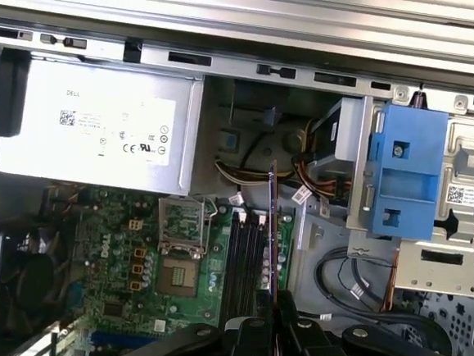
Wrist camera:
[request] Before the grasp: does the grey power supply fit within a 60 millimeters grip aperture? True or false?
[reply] False
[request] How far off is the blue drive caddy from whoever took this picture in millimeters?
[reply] 209
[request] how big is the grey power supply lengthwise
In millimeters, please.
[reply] 108
